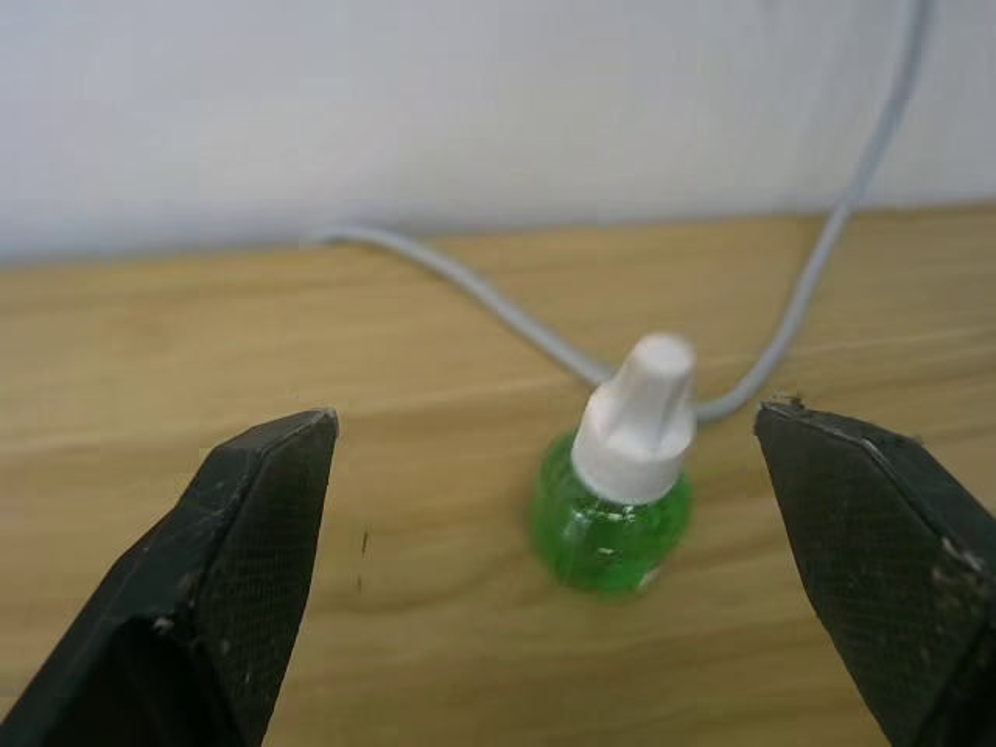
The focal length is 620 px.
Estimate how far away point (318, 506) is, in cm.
9.2
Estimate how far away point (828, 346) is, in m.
0.261
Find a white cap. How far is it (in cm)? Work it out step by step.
Pixel: (634, 436)
Opposite edges: (590, 397), (693, 438)
Size in the image = √((693 − 590)² + (438 − 397)²) = 111 px
Actual size ≈ 2.5 cm
Distance = focal length × actual size ÷ size in the image = 620 × 2.5 ÷ 111 = 14.0 cm
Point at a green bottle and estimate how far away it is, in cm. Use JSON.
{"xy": [613, 494], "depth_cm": 15.0}
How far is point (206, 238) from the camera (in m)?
0.292
